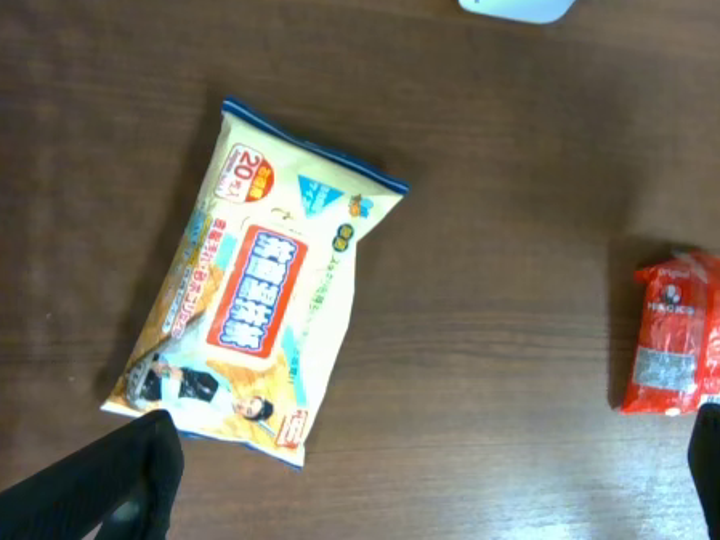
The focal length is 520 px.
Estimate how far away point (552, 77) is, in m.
0.44
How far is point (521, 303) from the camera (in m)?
0.43
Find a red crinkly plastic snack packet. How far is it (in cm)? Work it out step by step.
Position in the image: (685, 377)
Opposite edges: (685, 412), (697, 252)
Span in pixels = sqrt((697 - 685)^2 + (412 - 252)^2) = 160 px
Actual span: about 13.4 cm
Distance from the camera = focal length * actual span / span in pixels = 520 * 13.4 / 160 = 43.5 cm
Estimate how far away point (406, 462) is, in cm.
40.2
